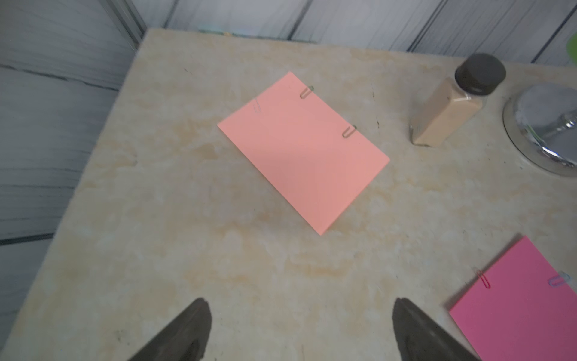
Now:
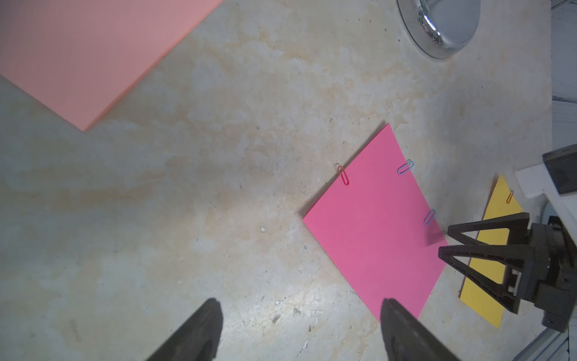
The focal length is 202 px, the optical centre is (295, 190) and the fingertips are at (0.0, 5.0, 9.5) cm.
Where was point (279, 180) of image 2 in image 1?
[424, 275]
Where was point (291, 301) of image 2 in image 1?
out of view
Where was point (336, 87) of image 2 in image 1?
[465, 207]
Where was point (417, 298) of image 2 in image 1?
out of view
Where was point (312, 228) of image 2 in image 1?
[458, 323]
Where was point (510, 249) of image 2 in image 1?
out of view
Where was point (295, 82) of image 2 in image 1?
[432, 206]
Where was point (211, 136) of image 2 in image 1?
[378, 240]
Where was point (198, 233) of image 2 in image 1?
[370, 306]
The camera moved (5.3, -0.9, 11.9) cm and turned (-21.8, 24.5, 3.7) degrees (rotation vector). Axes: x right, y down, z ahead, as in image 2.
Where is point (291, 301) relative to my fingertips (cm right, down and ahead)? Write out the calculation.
Match in image 1: out of view, so can't triangulate
Depth by eye ≈ 18.3 cm
Right of the camera ≈ -0.4 cm
Down from the camera ≈ 9.3 cm
Offset = (right, down, depth) - fingertips = (-0.4, 9.3, 18.3) - (0.0, 5.0, 9.5) = (-0.4, 4.3, 8.8) cm
Between the fingers? no
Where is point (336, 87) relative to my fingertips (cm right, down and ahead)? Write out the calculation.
Match in image 1: (465, 207)
Lens distortion: small, but non-square pixels can throw off triangulation
Depth by eye ≈ 20.1 cm
Right of the camera ≈ 4.1 cm
Down from the camera ≈ -9.7 cm
Offset = (right, down, depth) - fingertips = (4.1, -9.7, 20.1) - (0.0, 5.0, 9.5) = (4.1, -14.7, 10.6) cm
Between the fingers? no
